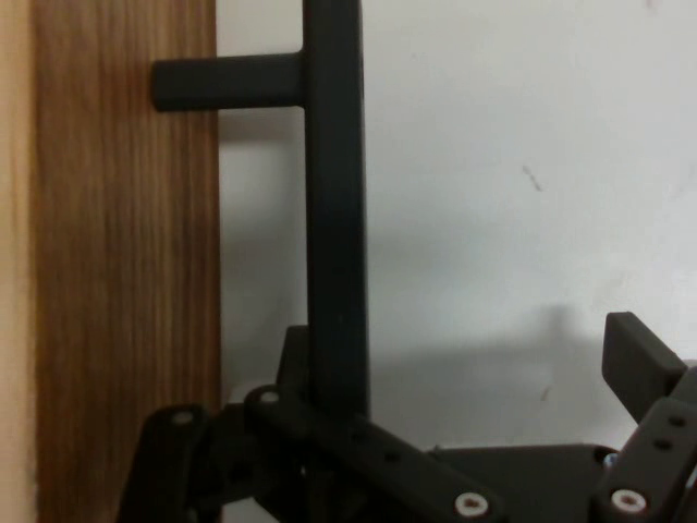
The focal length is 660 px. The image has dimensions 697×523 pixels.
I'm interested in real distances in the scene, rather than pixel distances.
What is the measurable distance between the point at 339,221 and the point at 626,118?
0.390ft

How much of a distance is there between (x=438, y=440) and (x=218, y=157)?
0.126 meters

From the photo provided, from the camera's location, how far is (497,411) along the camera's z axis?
21.7 centimetres

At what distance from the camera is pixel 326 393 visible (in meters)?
0.148

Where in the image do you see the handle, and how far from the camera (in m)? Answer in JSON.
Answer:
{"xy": [332, 218], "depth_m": 0.151}

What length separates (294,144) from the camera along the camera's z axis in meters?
0.235

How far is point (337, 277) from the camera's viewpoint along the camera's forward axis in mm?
150

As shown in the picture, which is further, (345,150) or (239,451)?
(345,150)

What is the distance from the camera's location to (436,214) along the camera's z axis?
0.736ft

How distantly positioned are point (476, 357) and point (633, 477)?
121 millimetres

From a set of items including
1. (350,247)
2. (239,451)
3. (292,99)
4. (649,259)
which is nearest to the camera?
(239,451)

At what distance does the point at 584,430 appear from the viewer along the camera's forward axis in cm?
21.3

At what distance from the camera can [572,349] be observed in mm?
215

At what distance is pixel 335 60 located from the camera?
0.154 meters

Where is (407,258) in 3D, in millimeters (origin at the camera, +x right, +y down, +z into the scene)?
(20, -1, 225)

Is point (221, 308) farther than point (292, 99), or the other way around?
point (221, 308)

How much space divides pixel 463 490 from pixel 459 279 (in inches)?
5.11

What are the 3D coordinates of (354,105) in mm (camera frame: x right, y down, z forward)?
(1, -36, 153)
